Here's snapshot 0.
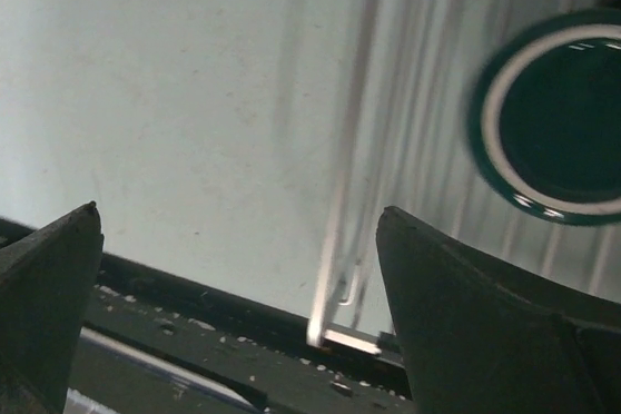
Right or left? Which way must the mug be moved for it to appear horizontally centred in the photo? Left
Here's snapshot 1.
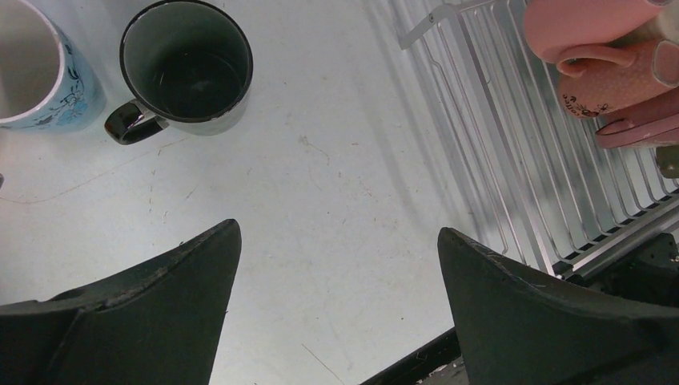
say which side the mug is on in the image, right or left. Left
